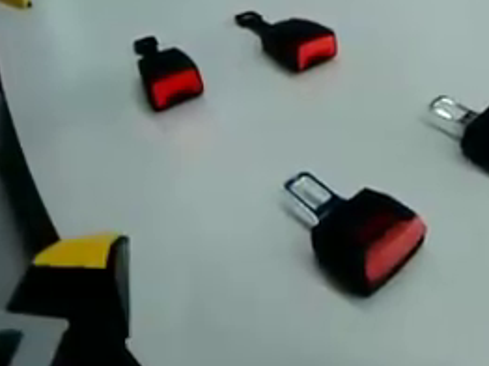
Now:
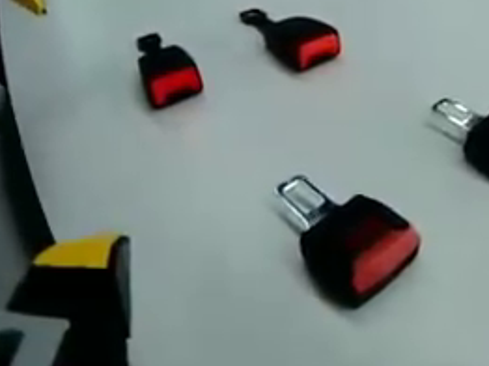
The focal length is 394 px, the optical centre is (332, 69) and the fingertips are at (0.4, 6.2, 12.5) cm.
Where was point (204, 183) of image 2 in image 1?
[209, 182]
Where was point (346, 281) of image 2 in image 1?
[358, 270]
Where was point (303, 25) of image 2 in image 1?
[299, 26]
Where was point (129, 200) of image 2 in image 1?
[132, 200]
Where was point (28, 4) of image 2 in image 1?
[14, 0]
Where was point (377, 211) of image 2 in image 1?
[385, 204]
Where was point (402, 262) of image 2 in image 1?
[409, 252]
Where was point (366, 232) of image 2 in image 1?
[375, 224]
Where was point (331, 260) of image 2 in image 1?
[342, 252]
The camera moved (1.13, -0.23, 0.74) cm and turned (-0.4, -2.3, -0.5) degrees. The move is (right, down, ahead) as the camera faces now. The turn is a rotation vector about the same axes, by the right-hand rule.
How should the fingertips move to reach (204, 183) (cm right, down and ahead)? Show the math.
Same point in image 1: (209, 182)
Lens distortion: large, but it mostly cancels out here
Without the rotation = (209, 182) rotated by (0.4, 2.3, 0.5) degrees = (225, 177)
Disparity in x = 225 - 204 = 21 px
Pixels from centre = 225 - 332 = -107 px
Depth = (focal length * move right - pixels from centre * move ahead) / disparity = (394 * 1.13 - (-107) * 0.74) / 21 = (445.22 - (-79.18)) / 21 = 524.4 / 21 = 25.0 cm
Right of the camera ≈ -8.7 cm
Down from the camera ≈ 7.7 cm
Offset = (right, down, depth) - fingertips = (-8.7, 7.7, 25.0) - (0.4, 6.2, 12.5) = (-9.1, 1.5, 12.5) cm
Would the fingertips close on that exact spot? no
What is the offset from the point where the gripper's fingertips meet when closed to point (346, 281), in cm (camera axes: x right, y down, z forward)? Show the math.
Same point in image 1: (358, 270)
Lens distortion: large, but it mostly cancels out here
Without the rotation = (358, 270) rotated by (0.4, 2.3, 0.5) degrees = (372, 268)
Disparity in x = 372 - 346 = 26 px
Pixels from centre = 372 - 332 = 40 px
Depth = (focal length * move right - pixels from centre * move ahead) / disparity = (394 * 1.13 - 40 * 0.74) / 26 = (445.22 - 29.6) / 26 = 415.62 / 26 = 16.0 cm
Right of the camera ≈ 0.6 cm
Down from the camera ≈ 9.5 cm
Offset = (right, down, depth) - fingertips = (0.6, 9.5, 16.0) - (0.4, 6.2, 12.5) = (0.2, 3.3, 3.5) cm
Would the fingertips close on that exact spot? no
